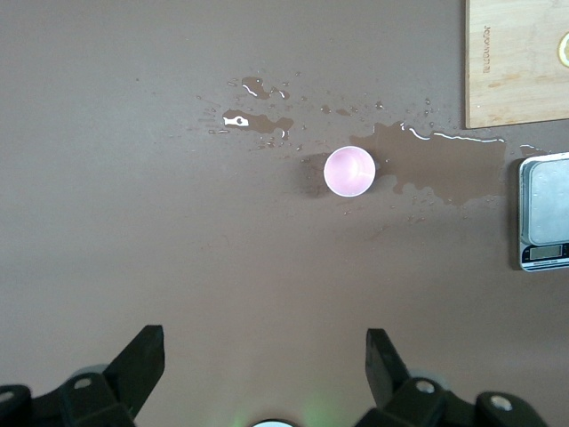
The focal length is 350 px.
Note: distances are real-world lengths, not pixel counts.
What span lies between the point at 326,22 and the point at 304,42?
4.6 centimetres

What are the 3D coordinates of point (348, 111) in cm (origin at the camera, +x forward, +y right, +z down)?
(58.2, 10.4, -17.9)

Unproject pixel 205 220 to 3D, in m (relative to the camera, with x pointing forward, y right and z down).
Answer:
(0.627, -0.148, 0.005)

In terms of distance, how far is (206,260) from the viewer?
25.32 inches

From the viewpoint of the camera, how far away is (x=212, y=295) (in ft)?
2.16

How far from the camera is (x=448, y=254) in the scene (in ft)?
2.07

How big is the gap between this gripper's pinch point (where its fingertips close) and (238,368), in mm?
583

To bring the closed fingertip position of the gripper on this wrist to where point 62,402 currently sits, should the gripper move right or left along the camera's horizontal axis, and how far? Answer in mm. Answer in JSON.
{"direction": "left", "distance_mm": 54}

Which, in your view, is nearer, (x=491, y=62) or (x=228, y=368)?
(x=491, y=62)

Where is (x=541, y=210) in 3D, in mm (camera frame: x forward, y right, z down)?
(571, 426, -12)

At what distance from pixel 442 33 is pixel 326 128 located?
0.24 m

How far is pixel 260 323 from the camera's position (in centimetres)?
66.7

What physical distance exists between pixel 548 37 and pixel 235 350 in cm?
76.2

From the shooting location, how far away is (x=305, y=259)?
638mm

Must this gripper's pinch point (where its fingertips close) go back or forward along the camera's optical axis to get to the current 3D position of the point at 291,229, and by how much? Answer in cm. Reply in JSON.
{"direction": "forward", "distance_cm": 46.3}

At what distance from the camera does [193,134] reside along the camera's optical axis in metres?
0.60

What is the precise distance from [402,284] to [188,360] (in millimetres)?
445

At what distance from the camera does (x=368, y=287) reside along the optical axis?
25.47 inches

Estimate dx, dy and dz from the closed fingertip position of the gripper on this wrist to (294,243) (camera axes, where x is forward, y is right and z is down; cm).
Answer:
(46.9, 2.4, -1.5)

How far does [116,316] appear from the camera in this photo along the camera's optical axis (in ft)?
2.20

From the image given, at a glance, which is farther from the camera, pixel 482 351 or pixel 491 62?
pixel 482 351

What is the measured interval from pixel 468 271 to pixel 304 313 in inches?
12.39

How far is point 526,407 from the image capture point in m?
0.10

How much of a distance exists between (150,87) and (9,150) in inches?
11.14
